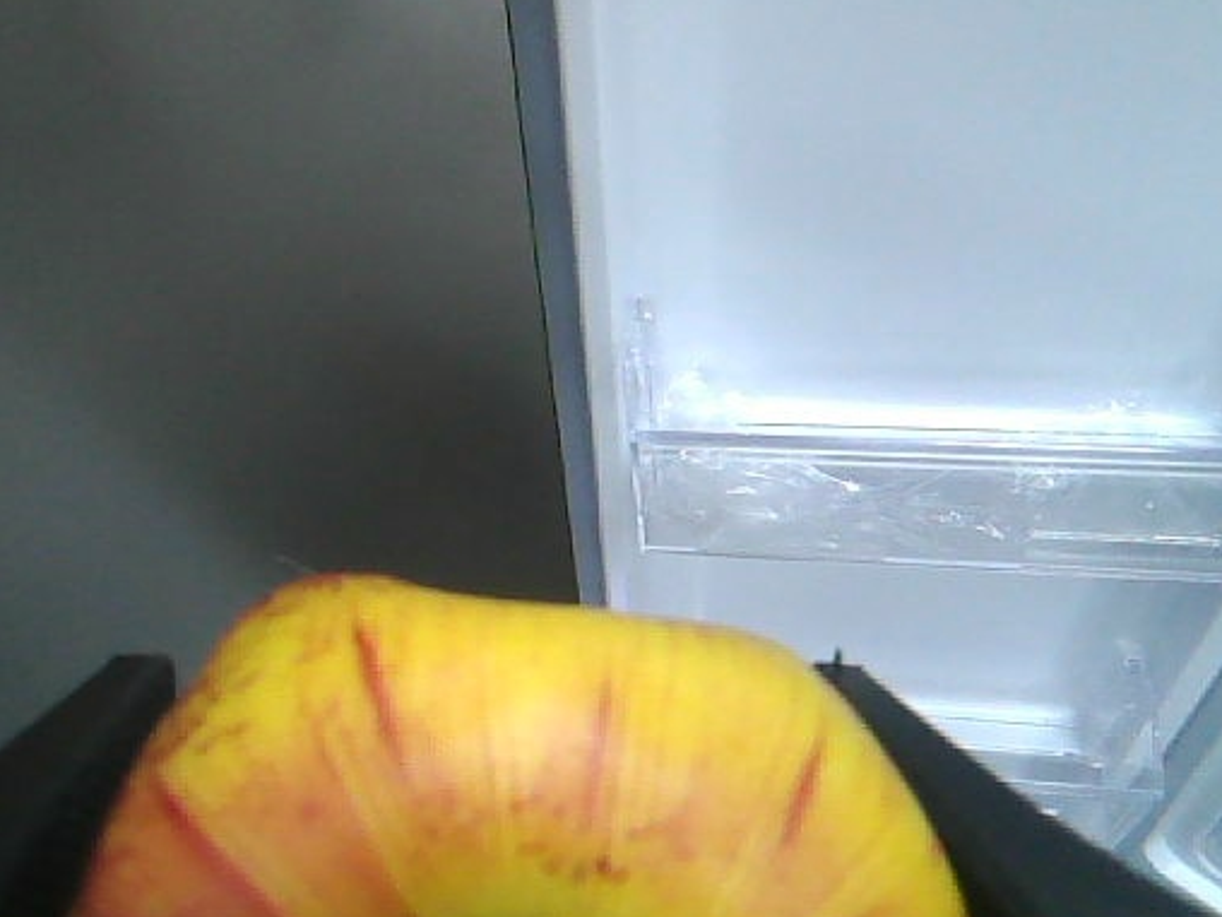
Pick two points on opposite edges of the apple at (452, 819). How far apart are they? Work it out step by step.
Actual span ≈ 5.7 cm
Edges: (111, 819), (924, 819)
Span in the image = 924 - 111 = 813 px
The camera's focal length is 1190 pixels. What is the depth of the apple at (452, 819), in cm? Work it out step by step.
Distance = focal length * actual span / span in the image = 1190 * 5.7 / 813 = 8.3 cm
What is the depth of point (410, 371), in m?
1.589
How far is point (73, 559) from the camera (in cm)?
144.6
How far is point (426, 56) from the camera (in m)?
2.104
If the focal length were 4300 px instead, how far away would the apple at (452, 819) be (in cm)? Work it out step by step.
Distance = focal length * actual span / span in the image = 4300 * 5.7 / 813 = 30.1 cm
